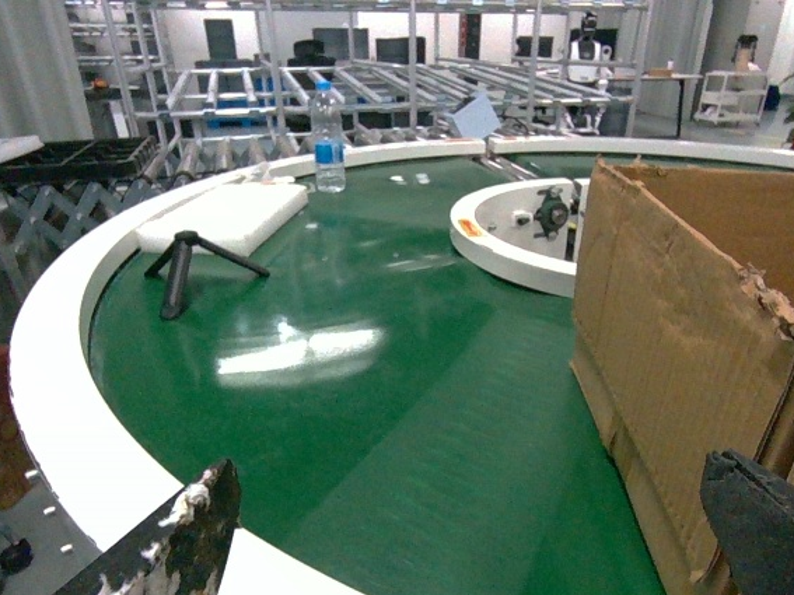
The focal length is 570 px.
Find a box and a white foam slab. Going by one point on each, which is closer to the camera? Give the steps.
Box: at (700, 360), depth: about 28.2 cm
White foam slab: at (237, 216), depth: about 93.4 cm
Compare the depths: 28.2 < 93.4
Closer: box
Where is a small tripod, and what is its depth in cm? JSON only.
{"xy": [178, 252], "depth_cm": 70.6}
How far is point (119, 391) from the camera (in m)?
0.54
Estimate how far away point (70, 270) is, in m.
0.71
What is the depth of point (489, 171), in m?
1.40
